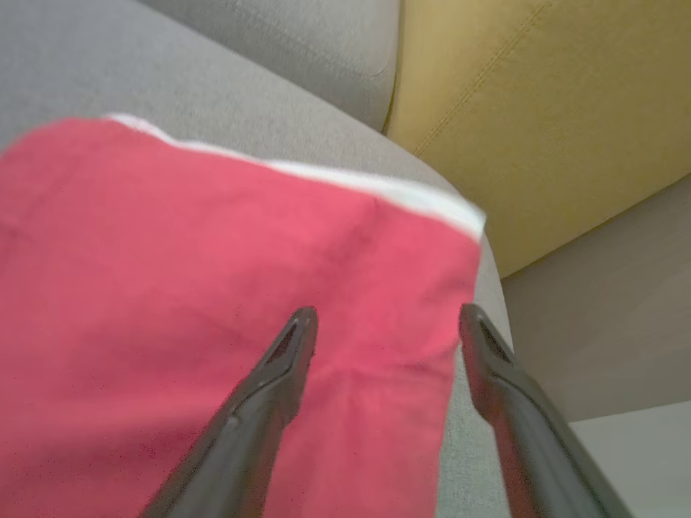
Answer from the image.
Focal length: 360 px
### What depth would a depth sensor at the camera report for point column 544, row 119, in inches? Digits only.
13

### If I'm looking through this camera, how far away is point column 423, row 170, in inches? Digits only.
13

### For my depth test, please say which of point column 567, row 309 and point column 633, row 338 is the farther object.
point column 567, row 309

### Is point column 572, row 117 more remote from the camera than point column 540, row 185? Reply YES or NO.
NO

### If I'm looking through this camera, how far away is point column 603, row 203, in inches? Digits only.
16

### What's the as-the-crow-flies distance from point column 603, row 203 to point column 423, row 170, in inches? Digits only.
10

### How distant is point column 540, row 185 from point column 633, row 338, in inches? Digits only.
8

